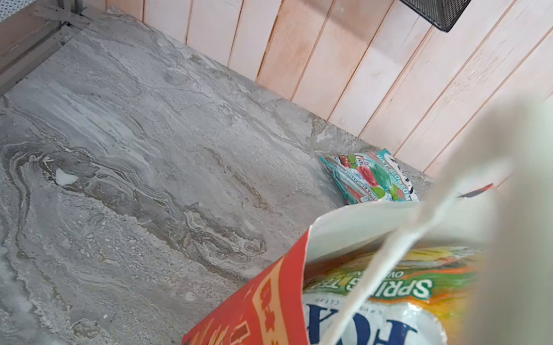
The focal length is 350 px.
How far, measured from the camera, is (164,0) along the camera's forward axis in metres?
0.59

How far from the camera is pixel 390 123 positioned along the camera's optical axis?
0.62 meters

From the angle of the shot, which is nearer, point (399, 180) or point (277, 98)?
point (399, 180)

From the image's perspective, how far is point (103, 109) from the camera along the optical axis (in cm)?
48.7

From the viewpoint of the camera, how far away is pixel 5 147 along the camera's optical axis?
412 mm

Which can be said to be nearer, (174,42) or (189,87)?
(189,87)

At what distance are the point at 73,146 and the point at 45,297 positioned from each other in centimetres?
17.1

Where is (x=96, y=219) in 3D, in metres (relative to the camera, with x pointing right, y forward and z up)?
(-0.186, 0.391, -0.050)

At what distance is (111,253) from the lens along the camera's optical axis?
1.221ft

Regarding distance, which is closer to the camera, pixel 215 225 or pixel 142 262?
pixel 142 262

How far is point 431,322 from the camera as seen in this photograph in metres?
0.12

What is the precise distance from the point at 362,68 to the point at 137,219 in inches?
15.55

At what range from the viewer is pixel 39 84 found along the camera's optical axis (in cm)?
47.9

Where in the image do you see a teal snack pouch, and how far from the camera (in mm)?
[367, 177], 537 mm

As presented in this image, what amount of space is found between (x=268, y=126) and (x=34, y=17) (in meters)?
0.33

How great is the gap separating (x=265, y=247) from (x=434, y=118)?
37.3cm

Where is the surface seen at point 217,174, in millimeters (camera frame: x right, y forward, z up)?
(-76, 483, -5)

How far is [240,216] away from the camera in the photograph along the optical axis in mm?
453
